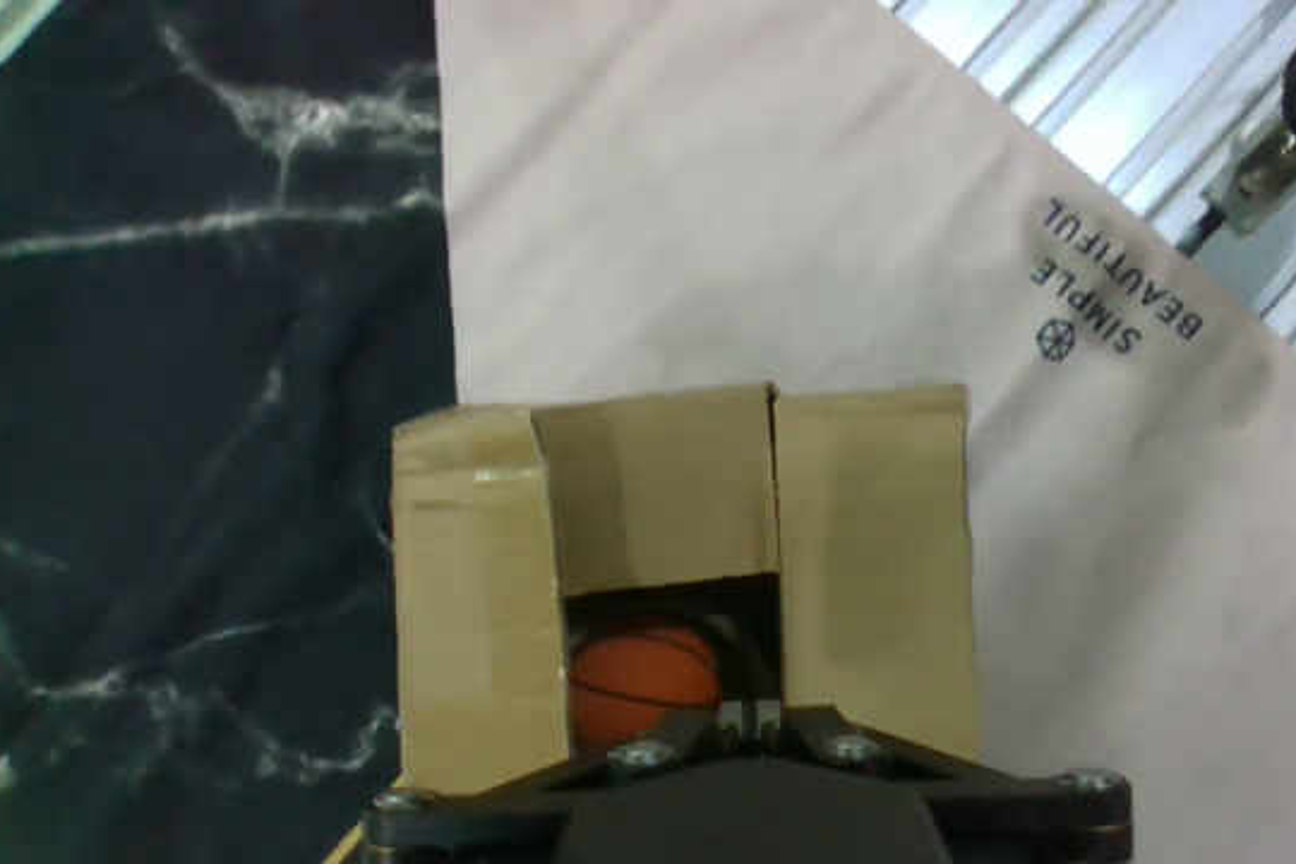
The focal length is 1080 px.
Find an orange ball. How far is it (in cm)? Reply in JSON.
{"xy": [642, 670], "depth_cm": 39.5}
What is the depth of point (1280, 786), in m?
0.454
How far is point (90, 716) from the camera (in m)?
0.448
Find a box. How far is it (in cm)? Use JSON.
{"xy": [646, 493], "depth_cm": 32.3}
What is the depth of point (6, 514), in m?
0.453
